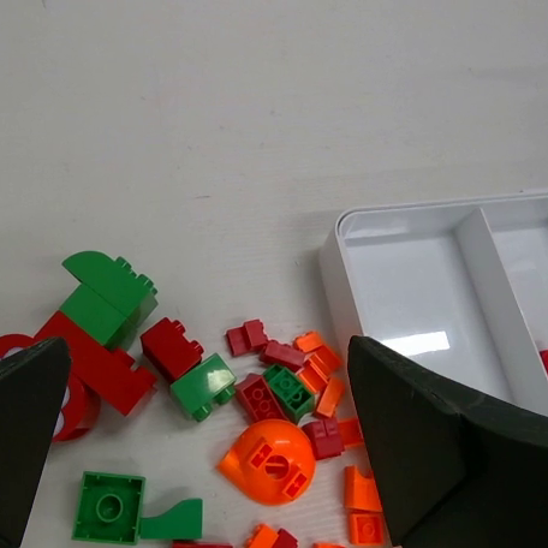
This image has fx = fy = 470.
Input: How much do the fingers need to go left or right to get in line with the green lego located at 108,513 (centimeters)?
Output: Should be 5.2 cm to the left.
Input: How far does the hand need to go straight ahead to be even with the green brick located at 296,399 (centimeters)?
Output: That'd be 4.1 cm.
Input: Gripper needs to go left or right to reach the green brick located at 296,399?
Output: Right, as far as I can tell.
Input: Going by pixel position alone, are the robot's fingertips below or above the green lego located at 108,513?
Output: In the image, the robot's fingertips are above the green lego located at 108,513.
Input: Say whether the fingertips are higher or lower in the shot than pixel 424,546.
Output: The fingertips are higher in the shot.
